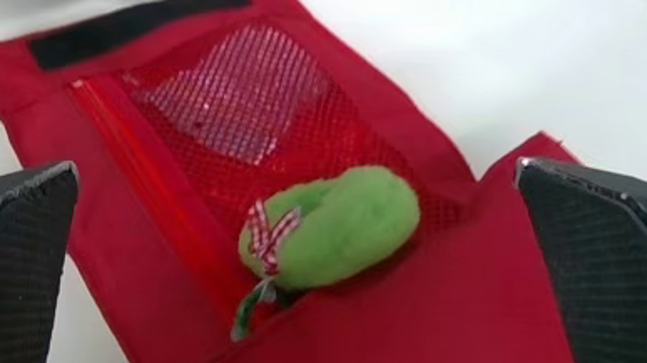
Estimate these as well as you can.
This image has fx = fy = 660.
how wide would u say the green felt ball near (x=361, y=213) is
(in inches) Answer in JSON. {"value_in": 1.8}
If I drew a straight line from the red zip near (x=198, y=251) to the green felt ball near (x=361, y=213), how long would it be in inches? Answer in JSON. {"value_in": 2.9}
